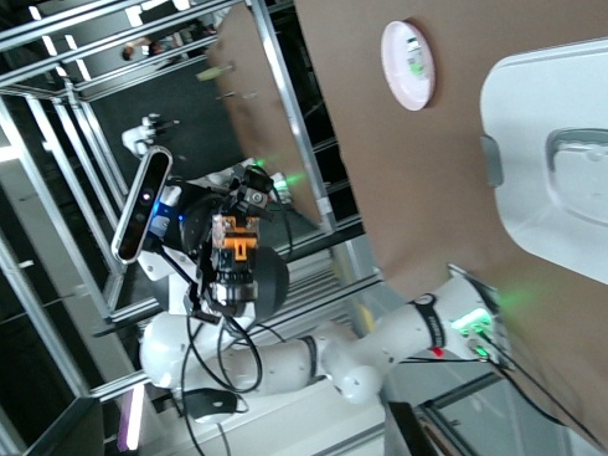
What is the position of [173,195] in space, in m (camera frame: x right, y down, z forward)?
(-0.121, -0.030, 0.438)

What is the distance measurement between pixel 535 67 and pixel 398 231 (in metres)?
0.964

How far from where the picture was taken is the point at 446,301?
1109 mm

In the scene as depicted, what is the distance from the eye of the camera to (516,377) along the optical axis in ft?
3.473

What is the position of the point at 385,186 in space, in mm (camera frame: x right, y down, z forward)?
(234, -118, 1409)

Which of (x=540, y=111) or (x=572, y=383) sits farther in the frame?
(x=572, y=383)

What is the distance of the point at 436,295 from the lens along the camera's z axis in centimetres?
113.9

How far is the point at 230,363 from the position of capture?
942 mm

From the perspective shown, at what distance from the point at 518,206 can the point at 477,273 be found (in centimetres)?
44.2

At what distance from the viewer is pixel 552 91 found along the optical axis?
489 mm

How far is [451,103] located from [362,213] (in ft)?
2.802

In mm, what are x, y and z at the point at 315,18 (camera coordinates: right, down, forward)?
(33, -611, 1410)

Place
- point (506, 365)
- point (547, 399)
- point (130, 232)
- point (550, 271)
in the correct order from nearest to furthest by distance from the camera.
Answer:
point (130, 232) < point (550, 271) < point (547, 399) < point (506, 365)

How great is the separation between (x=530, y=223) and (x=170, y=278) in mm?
462

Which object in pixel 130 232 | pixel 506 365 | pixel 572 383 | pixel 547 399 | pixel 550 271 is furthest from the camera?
pixel 506 365

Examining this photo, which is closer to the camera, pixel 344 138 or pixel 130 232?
pixel 130 232

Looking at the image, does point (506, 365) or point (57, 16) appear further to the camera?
point (57, 16)

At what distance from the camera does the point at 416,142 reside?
111.2 cm

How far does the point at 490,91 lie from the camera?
24.03 inches

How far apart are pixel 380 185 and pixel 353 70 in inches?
13.59

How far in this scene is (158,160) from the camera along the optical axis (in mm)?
437

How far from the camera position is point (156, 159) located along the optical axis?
17.20 inches

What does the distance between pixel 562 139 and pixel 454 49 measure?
367mm
